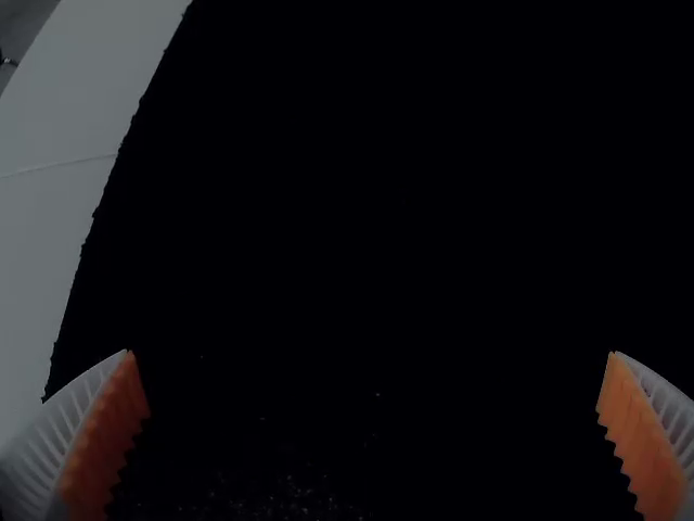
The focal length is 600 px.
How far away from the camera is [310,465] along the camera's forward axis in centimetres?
19.4

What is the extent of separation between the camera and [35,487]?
0.256 feet

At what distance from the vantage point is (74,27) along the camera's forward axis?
40.0cm

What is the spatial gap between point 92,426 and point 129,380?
0.020 meters

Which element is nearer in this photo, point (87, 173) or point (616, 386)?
point (616, 386)

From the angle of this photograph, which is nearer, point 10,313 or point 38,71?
point 10,313

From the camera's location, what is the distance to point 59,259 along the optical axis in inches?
11.05

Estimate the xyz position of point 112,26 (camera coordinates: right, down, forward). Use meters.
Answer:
(-0.205, -0.188, 0.379)

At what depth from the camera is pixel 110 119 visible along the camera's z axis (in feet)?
1.061

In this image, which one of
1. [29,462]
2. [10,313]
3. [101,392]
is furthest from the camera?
[10,313]

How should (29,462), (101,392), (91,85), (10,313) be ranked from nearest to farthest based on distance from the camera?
1. (29,462)
2. (101,392)
3. (10,313)
4. (91,85)

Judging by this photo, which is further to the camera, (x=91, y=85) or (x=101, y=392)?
(x=91, y=85)

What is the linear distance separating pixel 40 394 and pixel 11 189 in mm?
160

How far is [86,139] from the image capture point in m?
0.321

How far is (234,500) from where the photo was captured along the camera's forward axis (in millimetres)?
192

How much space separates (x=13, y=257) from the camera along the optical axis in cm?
29.0

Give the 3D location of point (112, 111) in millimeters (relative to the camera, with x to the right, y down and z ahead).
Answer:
(-167, -100, 327)

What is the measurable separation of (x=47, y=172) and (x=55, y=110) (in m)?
0.061

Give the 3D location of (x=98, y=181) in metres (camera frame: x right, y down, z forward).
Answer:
(-0.158, -0.051, 0.300)

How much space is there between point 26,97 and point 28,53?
78 millimetres

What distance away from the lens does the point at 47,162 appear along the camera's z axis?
322 millimetres

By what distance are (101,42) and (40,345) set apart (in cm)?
24.1
